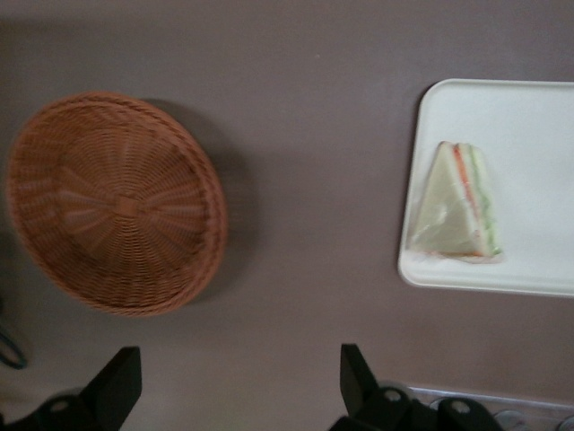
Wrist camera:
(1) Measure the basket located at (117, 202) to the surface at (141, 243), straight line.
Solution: Around 6.5 cm.
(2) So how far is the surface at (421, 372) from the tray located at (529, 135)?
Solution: approx 36.2 cm
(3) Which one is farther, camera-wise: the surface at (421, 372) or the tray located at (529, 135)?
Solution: Farther: the surface at (421, 372)
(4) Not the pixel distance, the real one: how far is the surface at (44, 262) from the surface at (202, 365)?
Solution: 27.6 cm or so.
